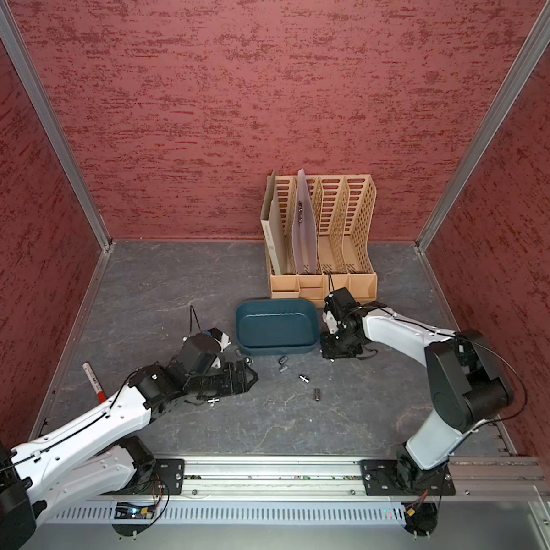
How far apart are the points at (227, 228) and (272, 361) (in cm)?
52.4
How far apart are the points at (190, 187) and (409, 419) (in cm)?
91.6
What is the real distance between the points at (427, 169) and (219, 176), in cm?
65.2
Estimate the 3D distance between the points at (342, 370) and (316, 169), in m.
0.600
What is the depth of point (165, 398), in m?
0.545
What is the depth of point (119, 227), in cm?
122.1
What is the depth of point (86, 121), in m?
0.919
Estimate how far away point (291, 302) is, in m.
0.993
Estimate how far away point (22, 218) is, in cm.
81.8
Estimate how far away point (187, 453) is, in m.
0.796
